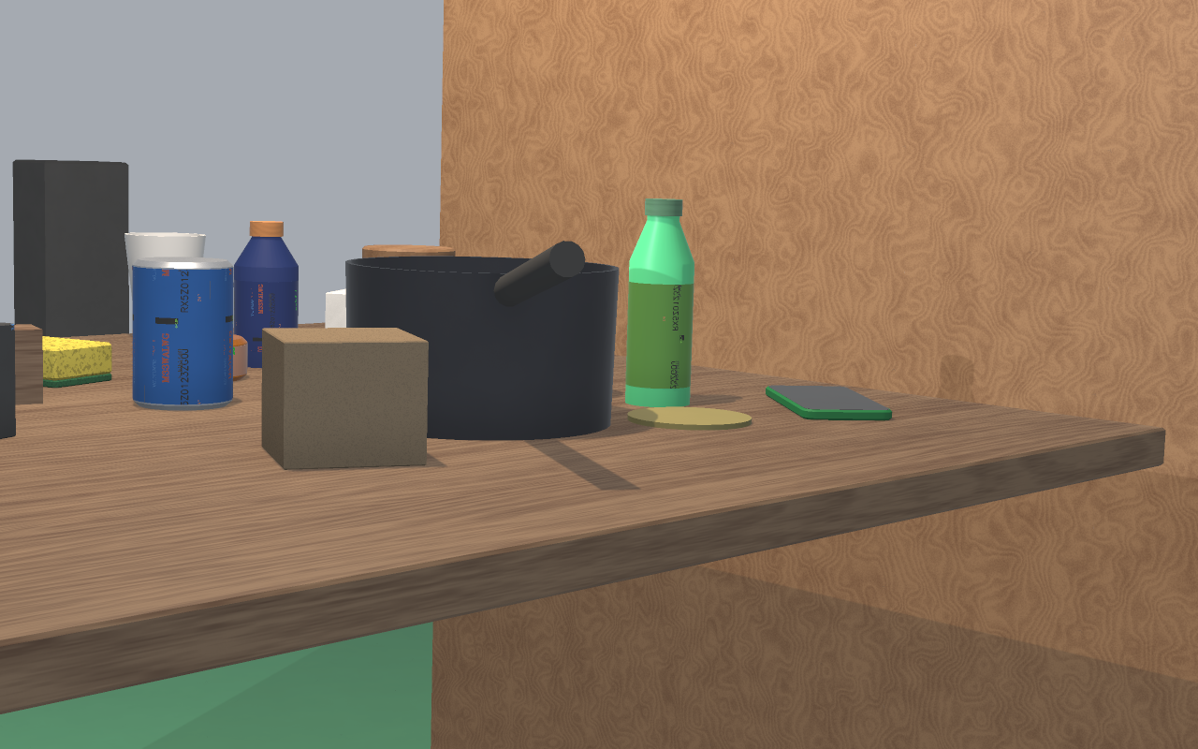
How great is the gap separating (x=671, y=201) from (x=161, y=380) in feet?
1.362

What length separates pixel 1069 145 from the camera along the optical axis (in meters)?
1.579

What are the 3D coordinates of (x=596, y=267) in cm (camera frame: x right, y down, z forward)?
(-0.2, -8.1, 136.4)

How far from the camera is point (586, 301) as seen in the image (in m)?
1.255

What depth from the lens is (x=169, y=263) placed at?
1319 millimetres

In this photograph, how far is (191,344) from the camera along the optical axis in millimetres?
1325

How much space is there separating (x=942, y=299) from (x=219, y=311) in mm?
695

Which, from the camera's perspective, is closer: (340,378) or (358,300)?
(340,378)

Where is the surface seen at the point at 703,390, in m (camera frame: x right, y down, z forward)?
(0.089, 0.014, 1.535)

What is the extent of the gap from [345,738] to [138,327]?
154.7 cm

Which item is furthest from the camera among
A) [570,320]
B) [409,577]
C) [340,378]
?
[570,320]

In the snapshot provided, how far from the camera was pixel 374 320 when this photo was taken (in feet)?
4.100

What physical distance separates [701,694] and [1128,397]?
23.71 inches

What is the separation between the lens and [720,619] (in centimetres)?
190.0

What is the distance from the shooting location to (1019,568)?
64.64 inches

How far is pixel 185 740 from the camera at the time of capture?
2731mm

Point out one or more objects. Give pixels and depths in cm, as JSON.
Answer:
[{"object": "pot", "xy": [501, 338], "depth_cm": 122.4}]

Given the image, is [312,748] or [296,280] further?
[312,748]
